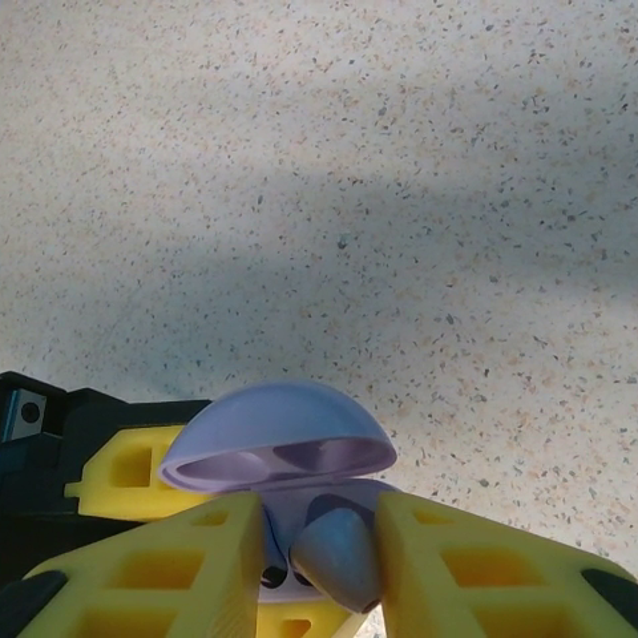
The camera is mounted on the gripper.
Input: What's the remaining forward stroke to the case lid (inches)?
Output: 0.3
Input: For the hand to aim right at the case lid, up or down according to its camera?
Output: up
